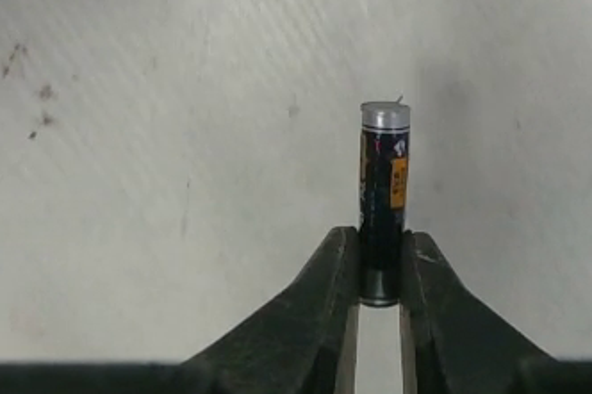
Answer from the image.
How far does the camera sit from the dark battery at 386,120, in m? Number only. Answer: 0.14
